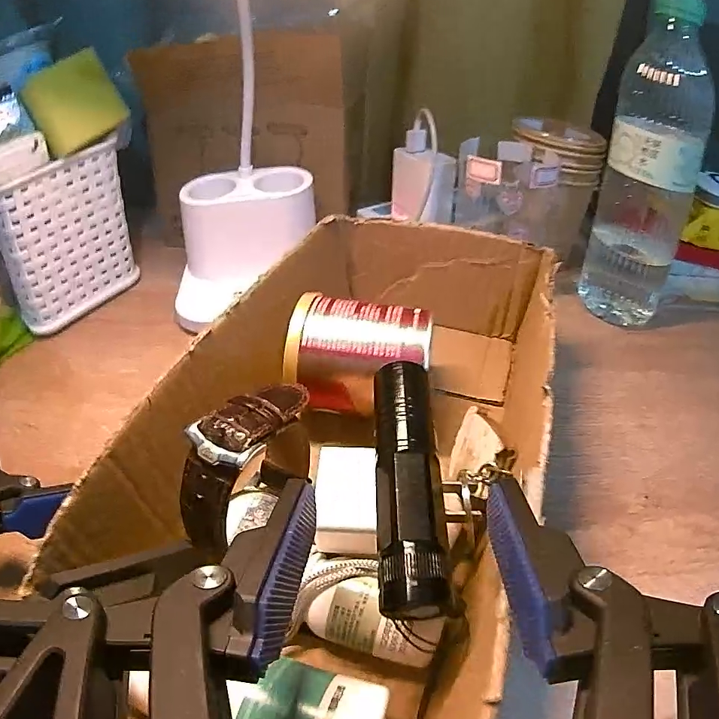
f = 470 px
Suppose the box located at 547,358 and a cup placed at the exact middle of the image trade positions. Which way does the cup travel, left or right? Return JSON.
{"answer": "right"}
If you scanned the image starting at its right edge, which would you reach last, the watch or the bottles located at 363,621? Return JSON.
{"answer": "the watch"}
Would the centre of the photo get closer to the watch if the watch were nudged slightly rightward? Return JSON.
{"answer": "yes"}
